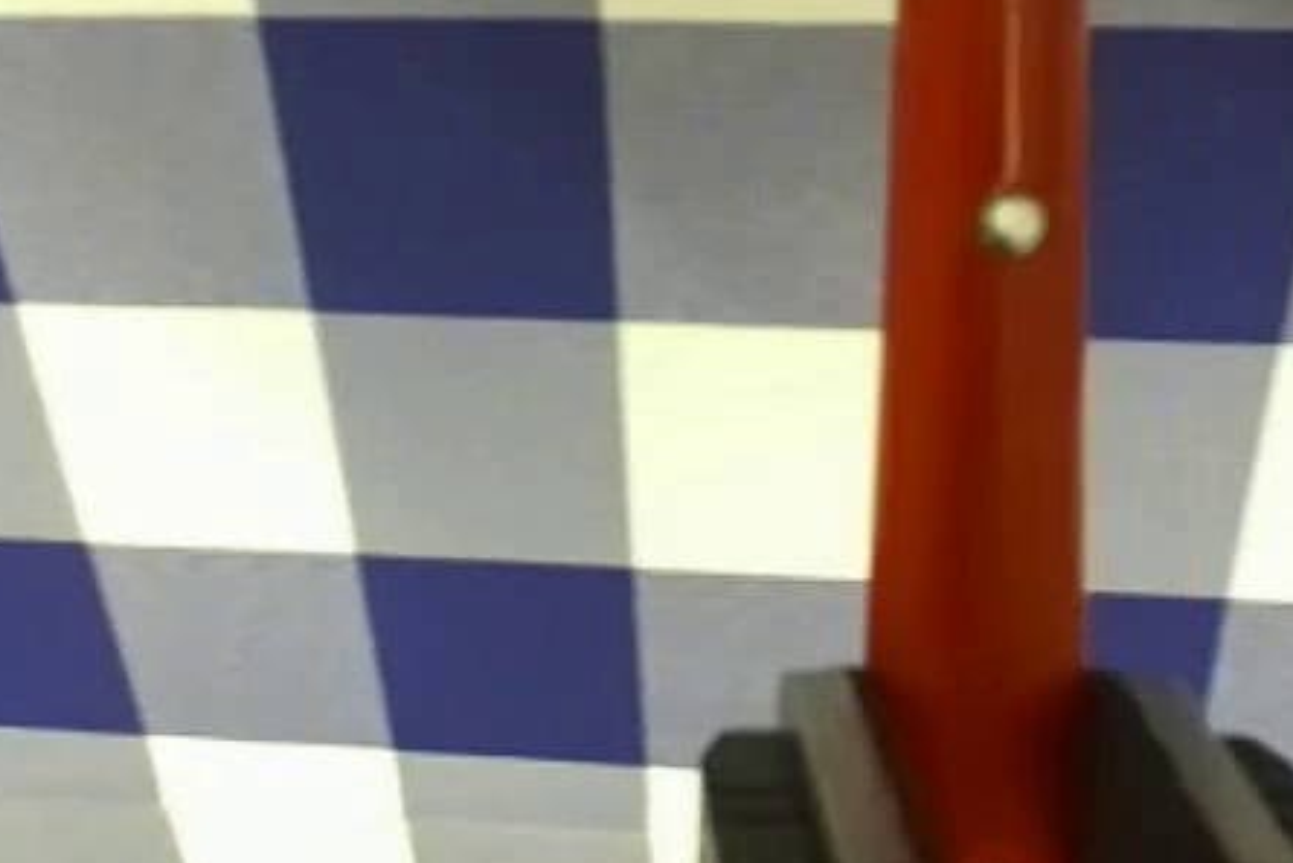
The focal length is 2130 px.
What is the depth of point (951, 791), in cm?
16.1
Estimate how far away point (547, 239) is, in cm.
26.6
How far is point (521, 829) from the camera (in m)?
0.348
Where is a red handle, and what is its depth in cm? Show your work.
Position in the image: (977, 553)
Opposite edges: (877, 511), (1080, 513)
Size in pixels = √((1080 - 877)² + (513 - 511)²) = 203 px
Physical size ≈ 1.5 cm
Depth = focal length × physical size / size in pixels = 2130 × 1.5 / 203 = 15.7 cm
